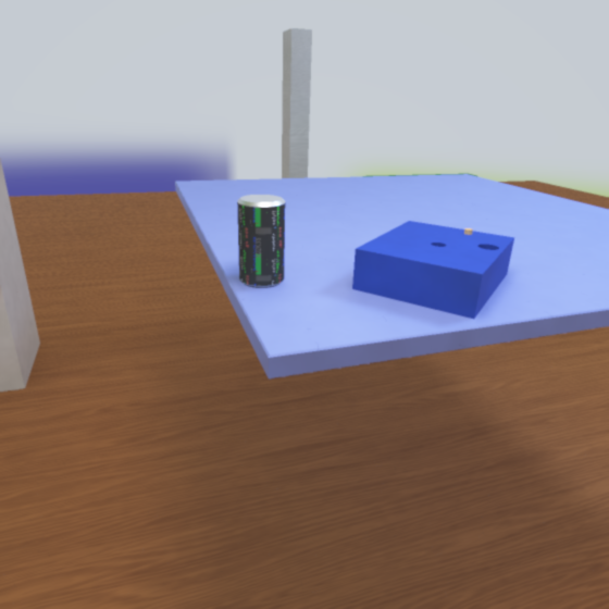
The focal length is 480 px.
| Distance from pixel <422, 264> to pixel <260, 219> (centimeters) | 22.2 cm |
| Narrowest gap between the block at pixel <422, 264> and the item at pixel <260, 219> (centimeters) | 10.1 cm |
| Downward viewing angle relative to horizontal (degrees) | 24 degrees |
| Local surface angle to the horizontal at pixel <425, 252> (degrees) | 0 degrees |
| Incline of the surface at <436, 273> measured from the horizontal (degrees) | 90 degrees |
